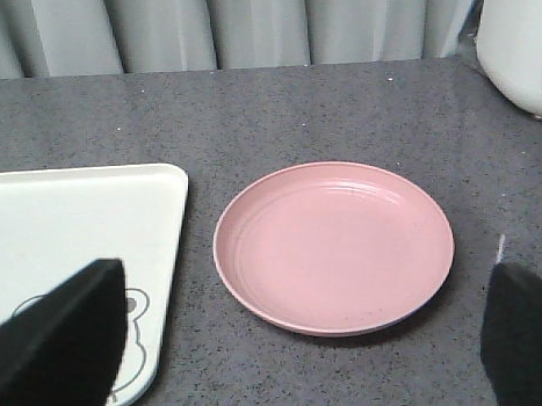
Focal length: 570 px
Query: How far apart sideways are the gripper tips and the pink plate, and in what direction, in inches?
Result: Right by 0.8 in.
Query: What's the forward offset of the pink plate from the fingertips along the tool axis, in inches?
Result: Approx. 13.3 in.
